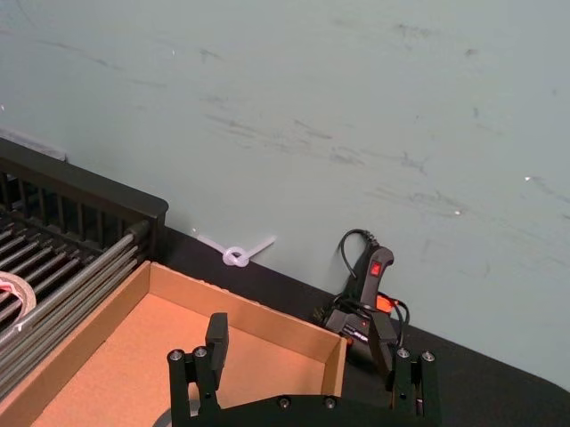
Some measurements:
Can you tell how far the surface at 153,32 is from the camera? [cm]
34.1 cm
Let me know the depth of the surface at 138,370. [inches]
11.1 in
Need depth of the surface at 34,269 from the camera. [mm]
334 mm
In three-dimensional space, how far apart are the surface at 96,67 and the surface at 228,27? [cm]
16.6 cm
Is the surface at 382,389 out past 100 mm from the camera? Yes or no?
yes
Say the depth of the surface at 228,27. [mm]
317 mm
